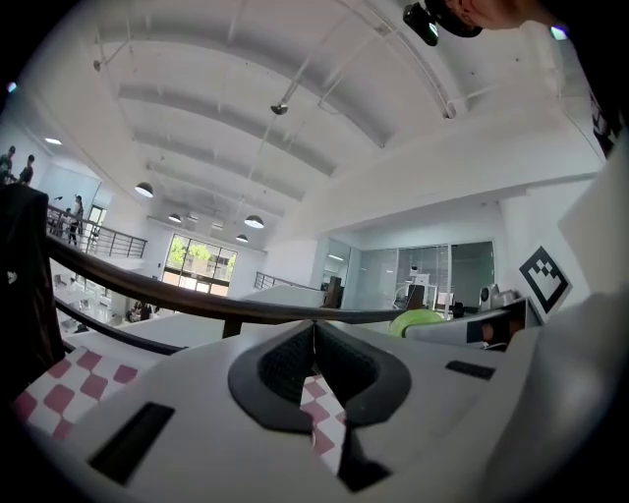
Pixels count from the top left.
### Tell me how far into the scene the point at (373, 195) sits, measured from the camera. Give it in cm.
Approximately 219.1 cm.

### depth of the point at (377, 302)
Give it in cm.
Approximately 375.0 cm.

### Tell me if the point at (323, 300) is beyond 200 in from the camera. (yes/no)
No.

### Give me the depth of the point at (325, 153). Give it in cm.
Approximately 292.0 cm.

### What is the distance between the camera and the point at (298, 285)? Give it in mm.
Approximately 3845 mm.

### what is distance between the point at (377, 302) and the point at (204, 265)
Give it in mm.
Approximately 6930 mm.

